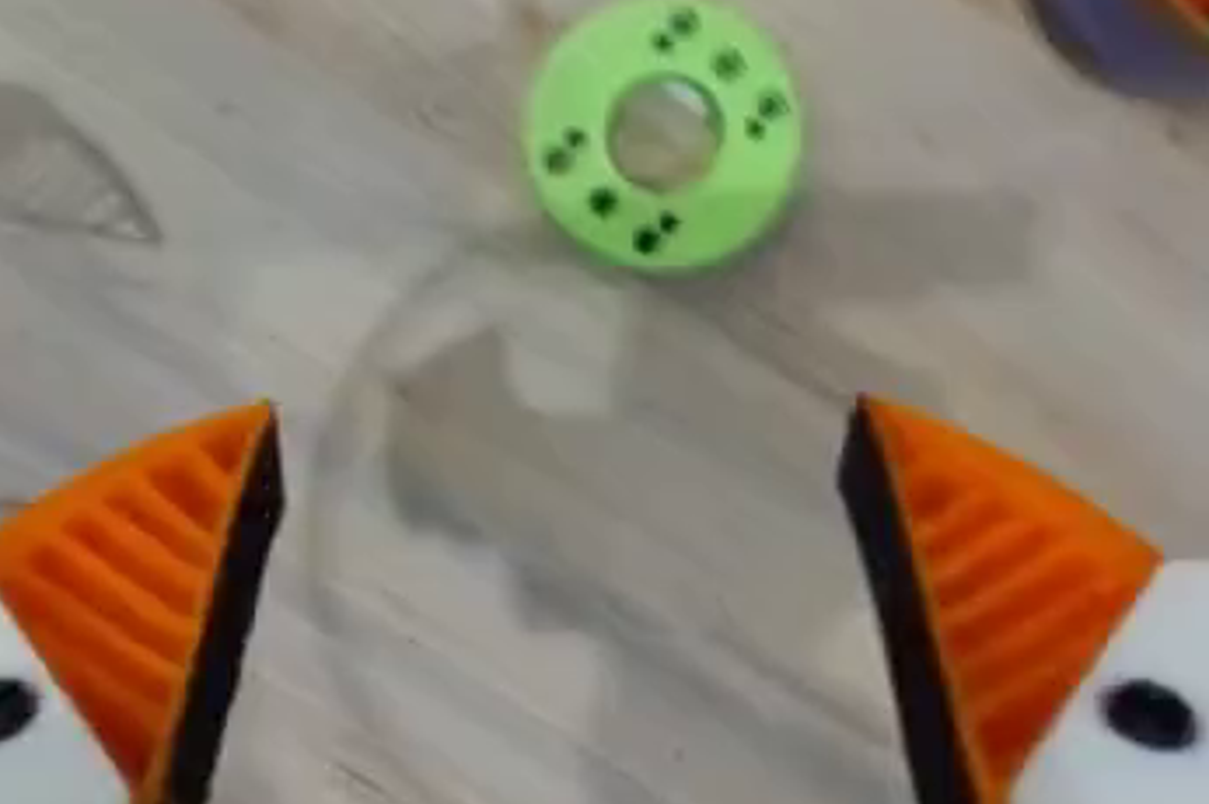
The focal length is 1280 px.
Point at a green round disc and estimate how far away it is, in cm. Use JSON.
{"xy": [665, 40], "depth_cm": 40.7}
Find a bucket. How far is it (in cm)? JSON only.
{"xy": [1144, 43], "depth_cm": 36.1}
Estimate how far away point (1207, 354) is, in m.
0.435
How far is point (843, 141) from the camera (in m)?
0.427
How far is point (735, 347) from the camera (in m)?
0.434
